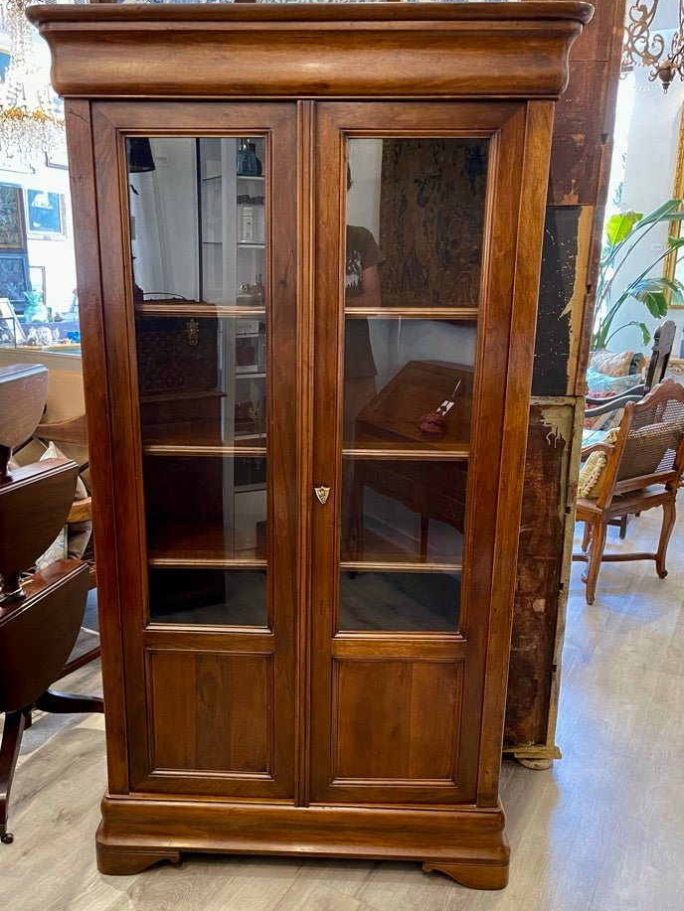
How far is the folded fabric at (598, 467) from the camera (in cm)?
344.7
